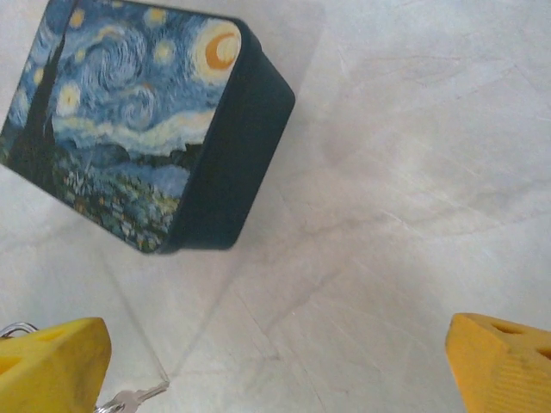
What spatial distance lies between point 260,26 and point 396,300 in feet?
0.699

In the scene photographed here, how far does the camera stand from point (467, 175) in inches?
7.28

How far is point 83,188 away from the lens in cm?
19.6

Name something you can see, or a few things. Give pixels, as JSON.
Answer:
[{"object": "wire ring", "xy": [19, 328]}]

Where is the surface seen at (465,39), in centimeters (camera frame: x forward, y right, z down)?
(19.4, 11.2, -9.8)

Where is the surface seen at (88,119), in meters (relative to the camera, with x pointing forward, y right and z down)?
(0.201, -0.110, -0.053)

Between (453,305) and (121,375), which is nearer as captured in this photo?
(453,305)

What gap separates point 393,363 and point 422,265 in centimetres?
5.7

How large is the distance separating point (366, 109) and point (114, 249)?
0.225 meters

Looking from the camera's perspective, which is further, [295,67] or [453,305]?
[295,67]

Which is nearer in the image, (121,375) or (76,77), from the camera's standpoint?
(76,77)

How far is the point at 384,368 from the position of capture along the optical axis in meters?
0.189

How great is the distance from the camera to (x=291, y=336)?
0.699ft

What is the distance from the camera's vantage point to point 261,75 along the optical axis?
0.181m

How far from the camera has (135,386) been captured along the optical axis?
0.256 metres

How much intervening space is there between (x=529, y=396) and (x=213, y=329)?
0.653ft

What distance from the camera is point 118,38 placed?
19.9 centimetres

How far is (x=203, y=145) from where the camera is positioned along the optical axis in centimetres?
16.6
